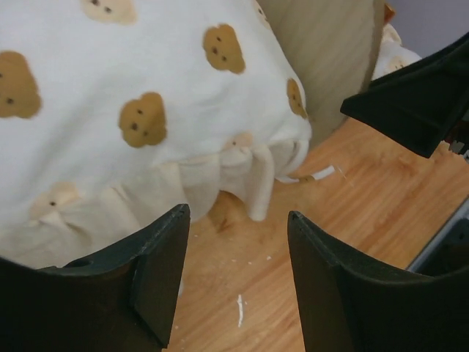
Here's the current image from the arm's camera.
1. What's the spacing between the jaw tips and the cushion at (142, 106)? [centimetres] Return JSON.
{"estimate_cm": 10.2}
